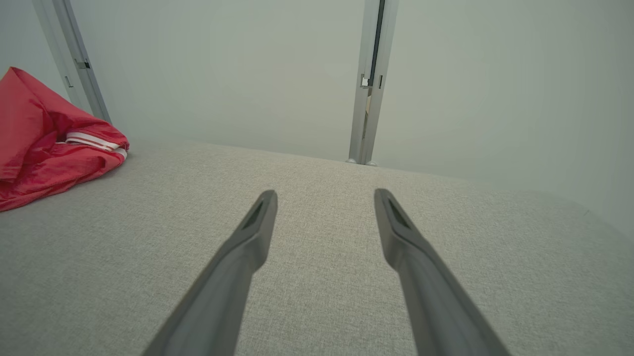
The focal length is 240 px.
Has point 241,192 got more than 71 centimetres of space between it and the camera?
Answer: no
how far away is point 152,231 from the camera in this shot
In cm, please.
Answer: From the viewpoint of this photo, point 152,231 is 29.6 centimetres away.
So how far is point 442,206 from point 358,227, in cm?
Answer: Straight-line distance, point 442,206 to point 358,227: 14.8 centimetres.
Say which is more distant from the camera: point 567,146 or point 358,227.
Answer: In this photo, of point 567,146 and point 358,227, the more distant one is point 567,146.
